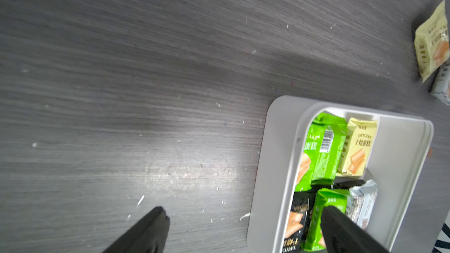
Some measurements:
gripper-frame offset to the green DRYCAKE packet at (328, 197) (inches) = right by 4.1, down by 2.7, forward by 2.8
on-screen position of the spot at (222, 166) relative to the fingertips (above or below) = above
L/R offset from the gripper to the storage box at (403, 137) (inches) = right by 8.0
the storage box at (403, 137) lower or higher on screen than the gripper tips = higher
